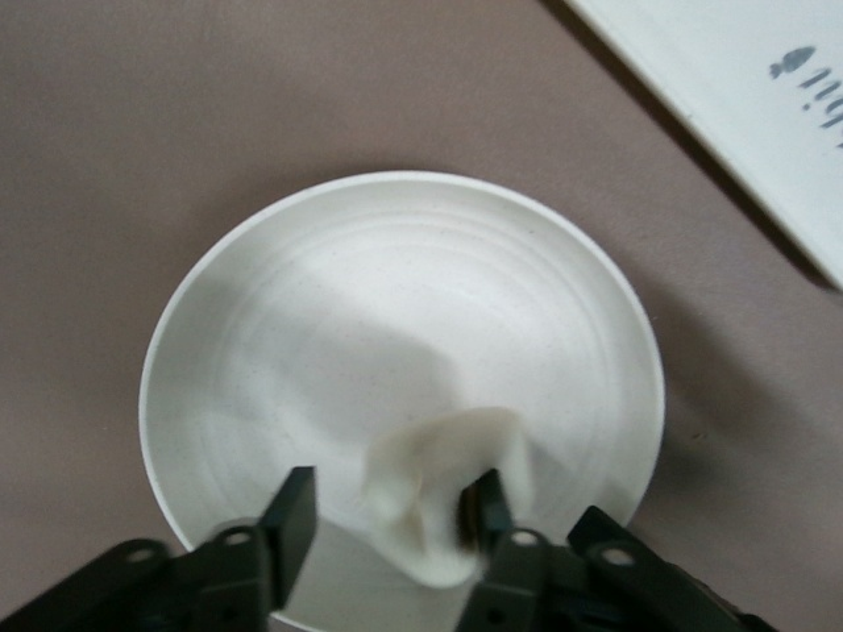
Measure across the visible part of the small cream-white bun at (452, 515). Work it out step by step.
Physical size ≈ 5.1 cm
Endpoints: (437, 417), (463, 582)
Apparent size = √((463 - 437)² + (582 - 417)²) = 167 px
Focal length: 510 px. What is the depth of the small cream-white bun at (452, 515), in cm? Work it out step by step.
Depth = focal length · physical size / apparent size = 510 · 5.1 / 167 = 15.6 cm
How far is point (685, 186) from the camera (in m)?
0.20
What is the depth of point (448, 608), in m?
0.20
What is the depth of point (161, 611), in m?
0.10
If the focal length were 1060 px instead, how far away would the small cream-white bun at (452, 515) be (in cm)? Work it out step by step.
Depth = focal length · physical size / apparent size = 1060 · 5.1 / 167 = 32.4 cm
